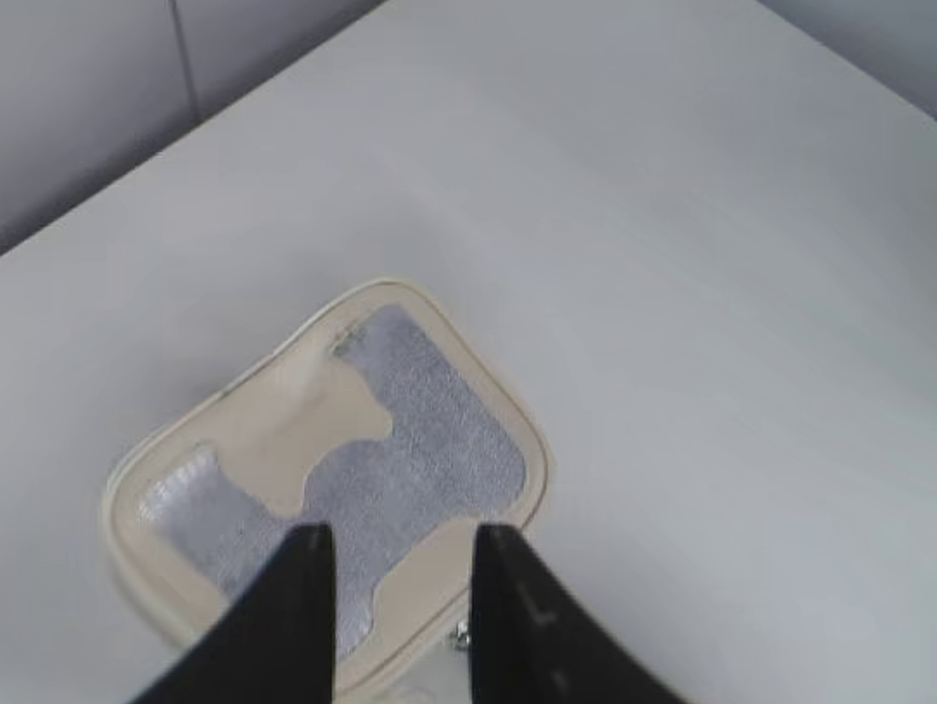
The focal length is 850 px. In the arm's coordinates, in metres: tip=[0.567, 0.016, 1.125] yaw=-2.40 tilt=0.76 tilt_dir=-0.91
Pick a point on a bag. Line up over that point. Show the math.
Bag: at (332, 417)
Going straight down, the gripper lands at: (332, 667)
Offset right in the image ~ -0.007 m
Offset up in the image ~ 0.097 m
Image right, in the arm's axes = (cos(yaw), sin(yaw)) = (cos(-2.40), sin(-2.40)) = (-0.737, -0.675)
Image up, in the arm's axes = (-sin(yaw), cos(yaw)) = (0.675, -0.737)
Move = offset right * image right + offset up * image up = -0.007 * (-0.737, -0.675) + 0.097 * (0.675, -0.737) = (0.071, -0.067) m
Target = tip + move = (0.567, 0.016) + (0.071, -0.067) = (0.638, -0.051) m
Distance to move = sqrt(0.071**2 + (-0.067)**2) = 0.098 m
Lined up already (within 0.02 m)? 0.098 >= 0.02, so no
